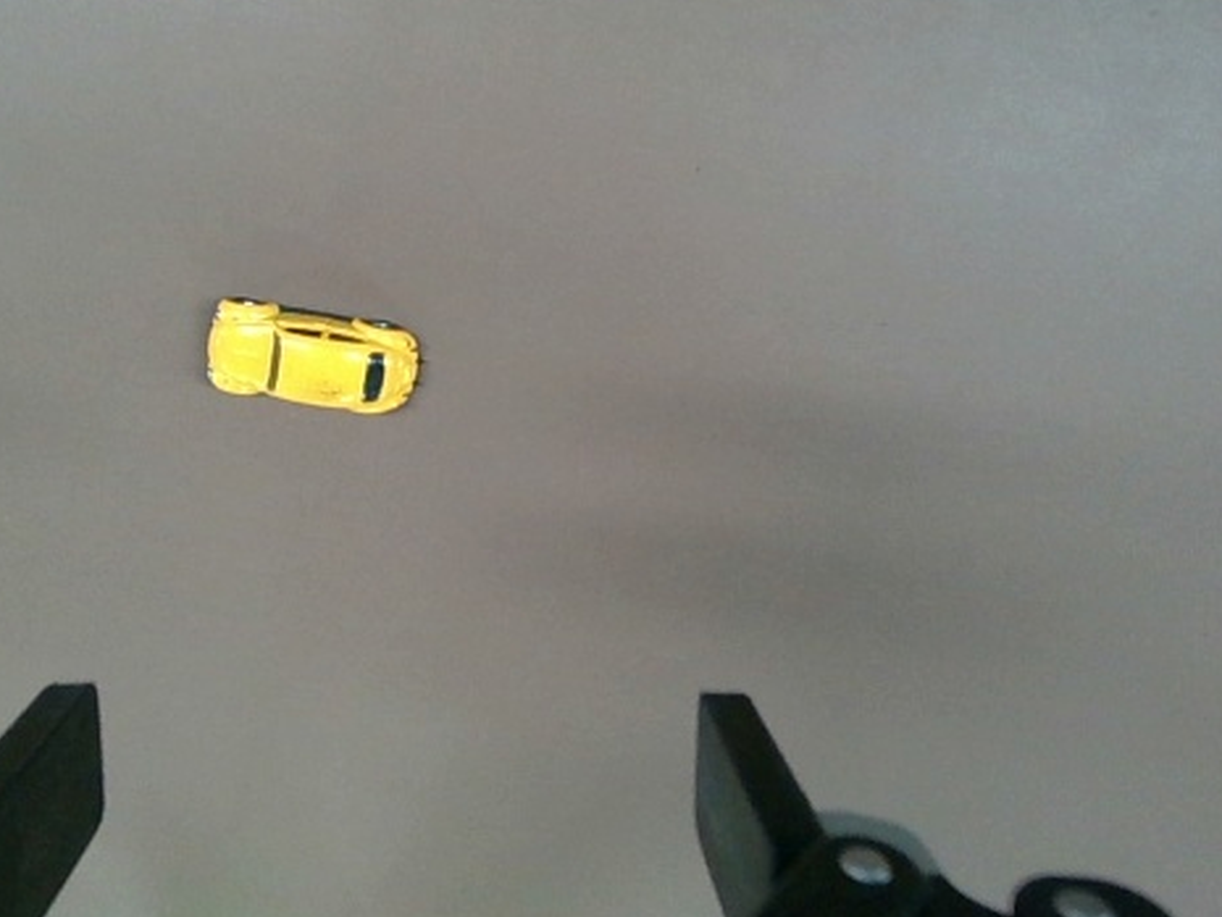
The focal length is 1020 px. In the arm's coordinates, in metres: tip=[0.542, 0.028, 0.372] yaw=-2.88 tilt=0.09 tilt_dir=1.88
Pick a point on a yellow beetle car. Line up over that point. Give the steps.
Yellow beetle car: pixel (290, 353)
Going straight down, the gripper lands at: (442, 314)
Gap right in the image ≈ -0.075 m
Gap up in the image ≈ -0.012 m
Image right, in the arm's axes = (cos(yaw), sin(yaw)) = (cos(-2.88), sin(-2.88)) = (-0.966, -0.259)
Image up, in the arm's axes = (-sin(yaw), cos(yaw)) = (0.259, -0.966)
Move = gap right · image right + gap up · image up = -0.075 · (-0.966, -0.259) + (-0.012) · (0.259, -0.966) = (0.069, 0.031) m
Target = tip + move = (0.542, 0.028) + (0.069, 0.031) = (0.611, 0.059) m
Distance to move = √(0.069² + 0.031²) = 0.076 m
Lined up to begin with (within 0.02 m)? 0.076 ≥ 0.02, so no
